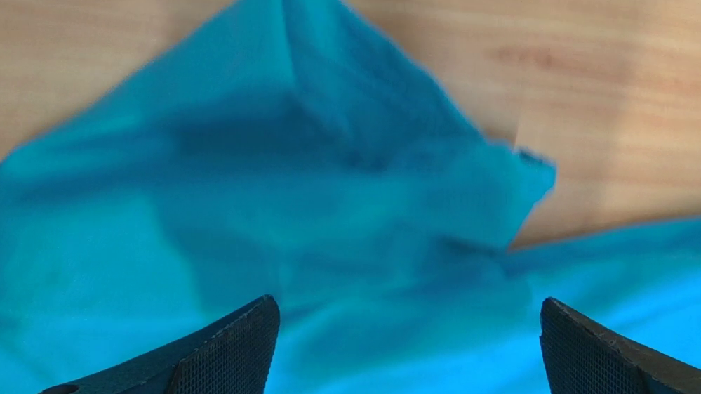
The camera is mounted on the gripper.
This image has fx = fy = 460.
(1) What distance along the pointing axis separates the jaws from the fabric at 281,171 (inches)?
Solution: 1.4
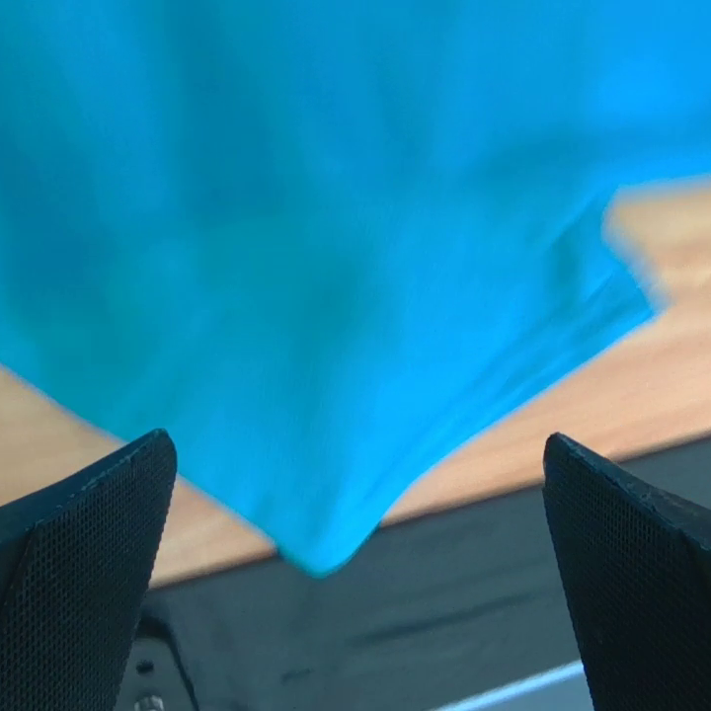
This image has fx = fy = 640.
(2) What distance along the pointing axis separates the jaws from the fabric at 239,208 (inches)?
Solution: 2.3
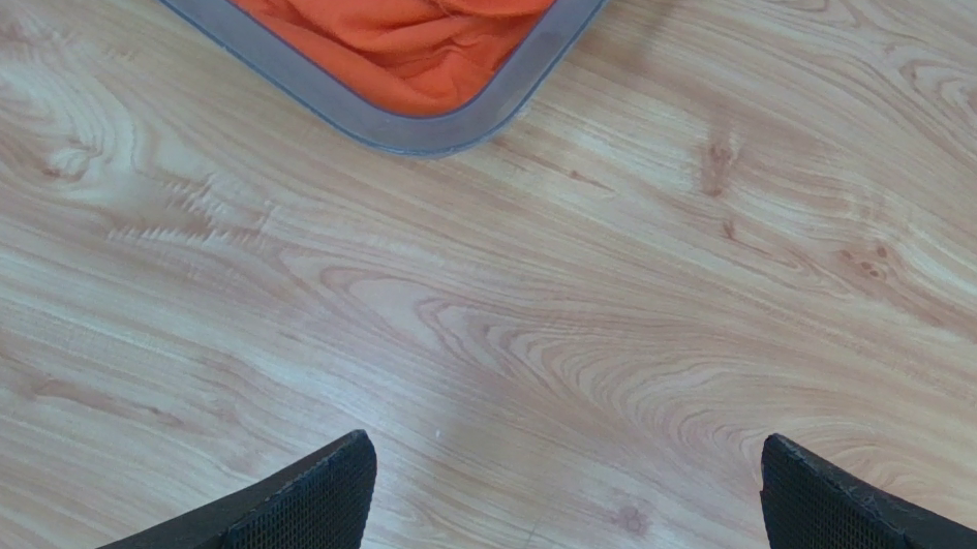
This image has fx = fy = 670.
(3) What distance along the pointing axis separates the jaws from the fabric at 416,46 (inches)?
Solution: 7.3
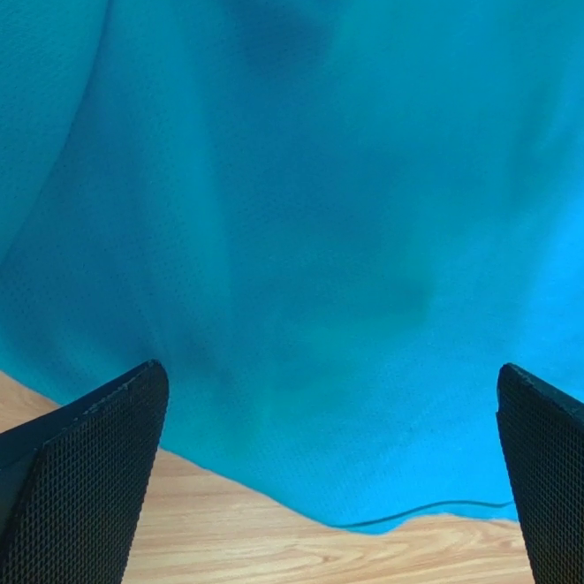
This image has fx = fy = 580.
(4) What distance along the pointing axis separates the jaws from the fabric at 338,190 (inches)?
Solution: 1.5
